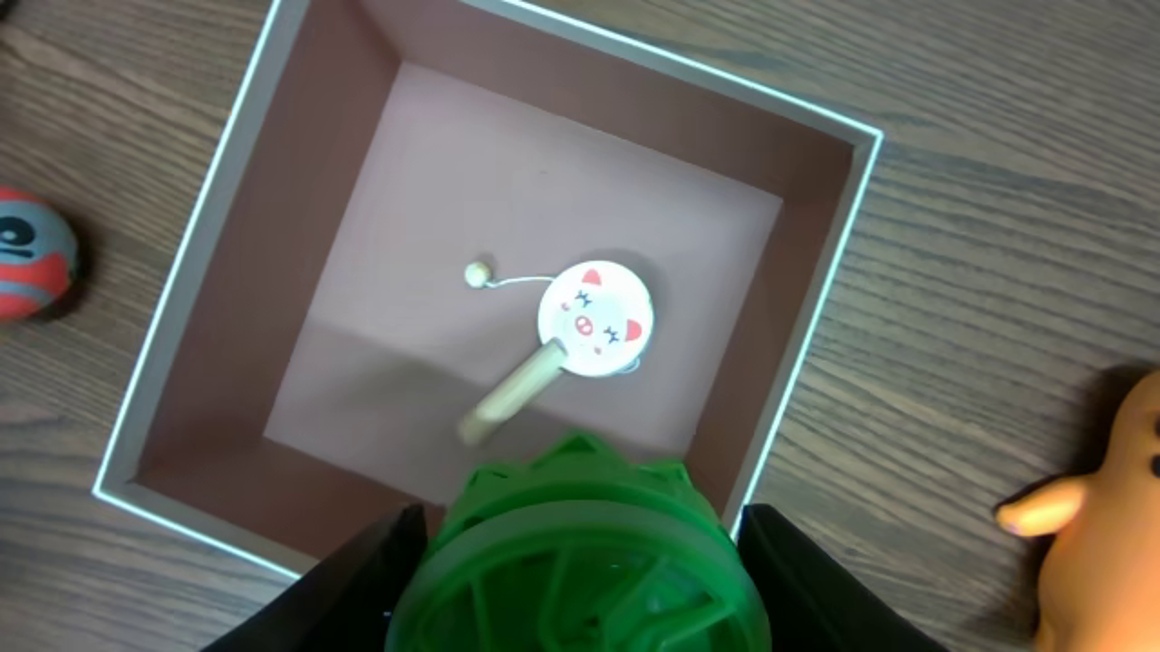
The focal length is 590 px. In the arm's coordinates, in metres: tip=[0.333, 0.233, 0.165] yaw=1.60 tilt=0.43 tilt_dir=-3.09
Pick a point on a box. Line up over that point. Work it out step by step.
Box: pixel (457, 133)
Where the gripper would land: (573, 539)
Error right in the picture ~ -0.056 m
Error up in the picture ~ 0.123 m
Picture right, in the arm's axes = (cos(yaw), sin(yaw)) = (cos(1.60), sin(1.60)) = (-0.029, 1.000)
Picture up, in the arm's axes = (-sin(yaw), cos(yaw)) = (-1.000, -0.029)
Move = error right * picture right + error up * picture up = -0.056 * (-0.029, 1.000) + 0.123 * (-1.000, -0.029) = (-0.121, -0.060) m
Target = tip + move = (0.333, 0.233) + (-0.121, -0.060) = (0.212, 0.173) m
Length of the move = sqrt((-0.121)**2 + (-0.060)**2) = 0.135 m
Lined up already (within 0.02 m)? 0.135 >= 0.02, so no
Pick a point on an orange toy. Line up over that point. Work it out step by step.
Orange toy: pixel (1097, 508)
Where the gripper would land: (573, 539)
Error right in the picture ~ 0.208 m
Error up in the picture ~ -0.038 m, ignoring height (the point only appears above the landing spot because of the viewpoint)
Picture right, in the arm's axes = (cos(yaw), sin(yaw)) = (cos(1.60), sin(1.60)) = (-0.029, 1.000)
Picture up, in the arm's axes = (-sin(yaw), cos(yaw)) = (-1.000, -0.029)
Move = error right * picture right + error up * picture up = 0.208 * (-0.029, 1.000) + (-0.038) * (-1.000, -0.029) = (0.032, 0.209) m
Target = tip + move = (0.333, 0.233) + (0.032, 0.209) = (0.365, 0.442) m
Length of the move = sqrt(0.032**2 + 0.209**2) = 0.211 m
Lined up already (within 0.02 m)? 0.211 >= 0.02, so no
